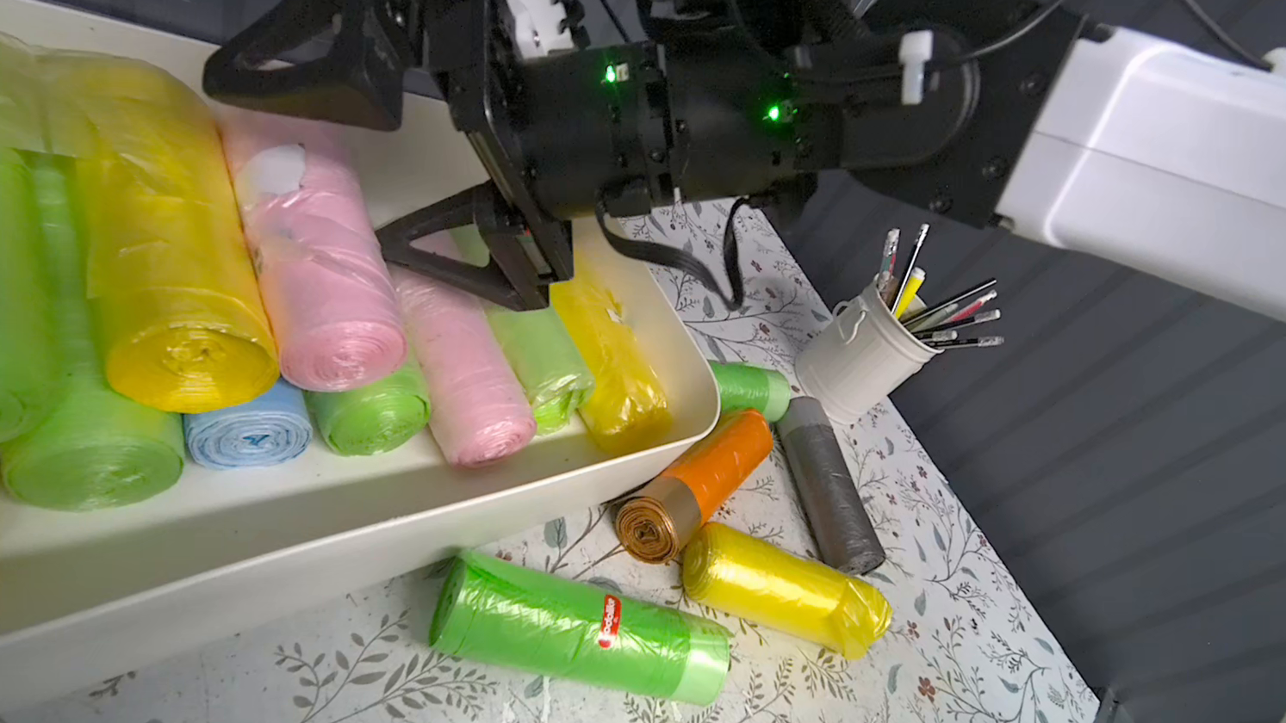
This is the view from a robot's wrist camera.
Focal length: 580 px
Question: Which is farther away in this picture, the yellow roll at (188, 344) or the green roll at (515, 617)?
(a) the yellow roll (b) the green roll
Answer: (b) the green roll

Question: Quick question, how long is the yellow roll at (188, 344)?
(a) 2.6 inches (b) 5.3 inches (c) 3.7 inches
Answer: (b) 5.3 inches

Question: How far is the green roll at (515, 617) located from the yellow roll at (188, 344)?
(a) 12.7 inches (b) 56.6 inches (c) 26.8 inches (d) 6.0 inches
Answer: (d) 6.0 inches

